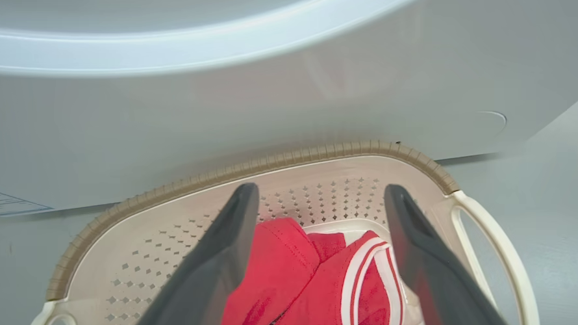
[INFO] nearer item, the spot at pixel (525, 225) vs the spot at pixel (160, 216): The spot at pixel (160, 216).
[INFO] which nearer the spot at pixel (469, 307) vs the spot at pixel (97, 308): The spot at pixel (469, 307).
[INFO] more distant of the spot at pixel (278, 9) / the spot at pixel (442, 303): The spot at pixel (278, 9).
